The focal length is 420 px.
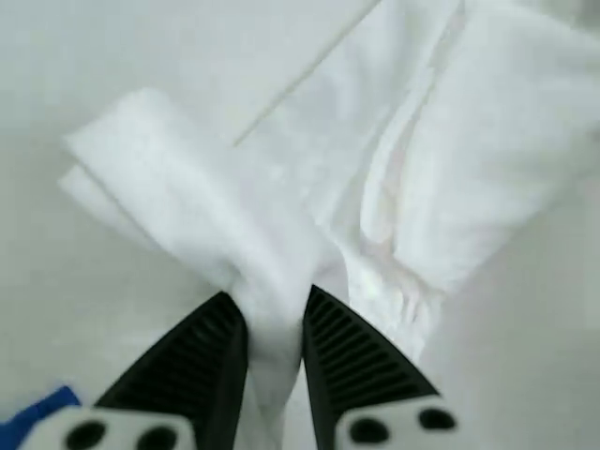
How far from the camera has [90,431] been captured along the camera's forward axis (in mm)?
72

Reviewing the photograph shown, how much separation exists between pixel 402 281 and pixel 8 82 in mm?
227

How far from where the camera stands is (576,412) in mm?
239

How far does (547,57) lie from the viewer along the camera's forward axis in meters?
0.192

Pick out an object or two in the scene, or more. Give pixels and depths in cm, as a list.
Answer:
- white shirt (375,160): 21.1 cm

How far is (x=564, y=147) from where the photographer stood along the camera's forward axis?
202mm

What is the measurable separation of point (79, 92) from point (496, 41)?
201 millimetres

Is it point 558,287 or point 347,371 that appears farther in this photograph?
point 558,287

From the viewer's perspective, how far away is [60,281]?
243 mm

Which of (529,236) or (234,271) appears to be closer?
(234,271)

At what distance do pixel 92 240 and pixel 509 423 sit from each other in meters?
0.257

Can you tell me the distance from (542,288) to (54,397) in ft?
0.920

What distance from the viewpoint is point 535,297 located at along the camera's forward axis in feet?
0.733

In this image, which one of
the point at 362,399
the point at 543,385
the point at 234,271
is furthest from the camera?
the point at 543,385

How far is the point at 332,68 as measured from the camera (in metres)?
0.201

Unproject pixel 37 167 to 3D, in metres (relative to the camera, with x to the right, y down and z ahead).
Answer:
(-0.139, -0.031, 0.226)

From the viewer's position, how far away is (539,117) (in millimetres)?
200

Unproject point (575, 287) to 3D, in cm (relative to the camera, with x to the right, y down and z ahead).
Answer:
(14.3, 3.2, 22.0)
